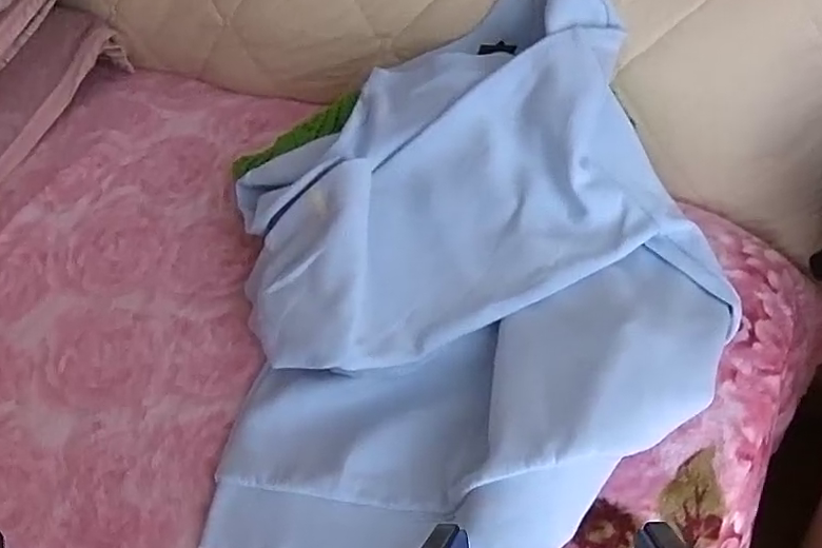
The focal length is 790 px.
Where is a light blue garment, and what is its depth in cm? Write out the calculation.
Position in the image: (488, 310)
Edge pixels: (206, 519), (648, 162)
Size in pixels = √((648 − 206)² + (519 − 162)²) = 568 px
True size ≈ 43.1 cm
Depth = focal length × true size ÷ size in pixels = 790 × 43.1 ÷ 568 = 59.9 cm
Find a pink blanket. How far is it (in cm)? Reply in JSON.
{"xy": [60, 380], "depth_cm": 61.5}
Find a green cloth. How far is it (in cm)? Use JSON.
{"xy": [335, 115], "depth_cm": 68.6}
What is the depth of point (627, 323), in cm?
54.6
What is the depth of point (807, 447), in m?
1.017
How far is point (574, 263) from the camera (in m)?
0.577
